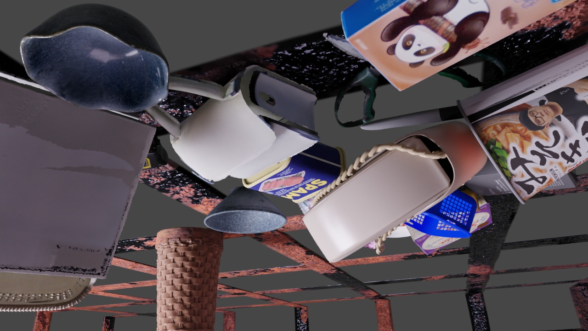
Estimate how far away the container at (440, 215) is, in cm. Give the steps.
Edge pixels: (421, 232), (473, 198)
Physical span: about 9.5 cm
Span in pixels = sqrt((473 - 421)^2 + (232 - 198)^2) = 62 px
Focal length: about 420 px
Depth = focal length * physical span / span in pixels = 420 * 9.5 / 62 = 64.4 cm
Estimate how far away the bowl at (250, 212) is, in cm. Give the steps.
Edge pixels: (203, 220), (287, 220)
Physical span: about 14.0 cm
Span in pixels = 287 - 203 = 84 px
Depth = focal length * physical span / span in pixels = 420 * 14.0 / 84 = 70.0 cm
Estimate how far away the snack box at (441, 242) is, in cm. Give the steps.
Edge pixels: (413, 242), (489, 204)
Physical span: about 15.9 cm
Span in pixels = sqrt((489 - 413)^2 + (242 - 204)^2) = 85 px
Depth = focal length * physical span / span in pixels = 420 * 15.9 / 85 = 78.6 cm
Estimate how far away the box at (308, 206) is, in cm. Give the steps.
Edge pixels: (305, 200), (371, 249)
Physical span: about 14.9 cm
Span in pixels = sqrt((371 - 305)^2 + (249 - 200)^2) = 82 px
Depth = focal length * physical span / span in pixels = 420 * 14.9 / 82 = 76.3 cm
